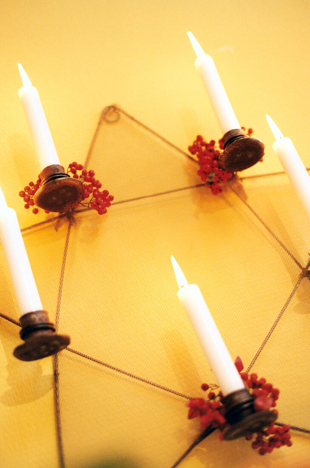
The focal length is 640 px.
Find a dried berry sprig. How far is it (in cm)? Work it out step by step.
Position in the image: (261, 403)
Opposite edges: (191, 398), (289, 427)
Apparent size = √((289 - 191)² + (427 - 398)²) = 102 px
Physical size ≈ 7.2 cm
Distance from the camera = focal length · physical size / apparent size = 640 · 7.2 / 102 = 45.2 cm
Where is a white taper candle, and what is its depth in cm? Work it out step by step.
Position in the image: (207, 334)
Opposite edges: (172, 256), (234, 391)
Apparent size = √((234 - 172)² + (391 - 256)²) = 149 px
Physical size ≈ 10.6 cm
Distance from the camera = focal length · physical size / apparent size = 640 · 10.6 / 149 = 45.5 cm
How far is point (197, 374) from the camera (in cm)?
48.6
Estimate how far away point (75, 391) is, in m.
0.473
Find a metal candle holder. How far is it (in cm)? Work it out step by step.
Position in the image: (38, 337)
Opposite edges: (36, 360), (41, 310)
Apparent size = √((41 - 36)² + (360 - 310)²) = 50 px
Physical size ≈ 3.5 cm
Distance from the camera = focal length · physical size / apparent size = 640 · 3.5 / 50 = 44.8 cm
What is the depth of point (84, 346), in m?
0.490
